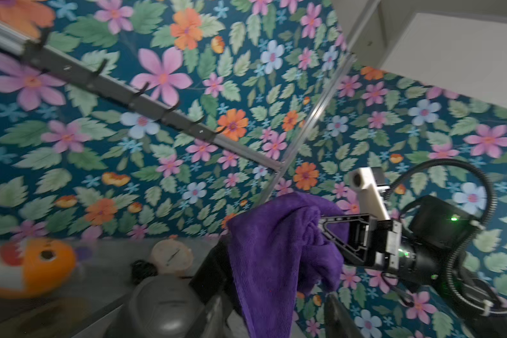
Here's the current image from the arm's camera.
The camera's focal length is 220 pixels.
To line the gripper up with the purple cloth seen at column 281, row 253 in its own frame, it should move 0.2 inches to the right and 4.0 inches down.
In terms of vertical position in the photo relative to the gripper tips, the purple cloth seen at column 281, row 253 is further up.
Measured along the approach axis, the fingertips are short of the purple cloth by 5.3 inches.
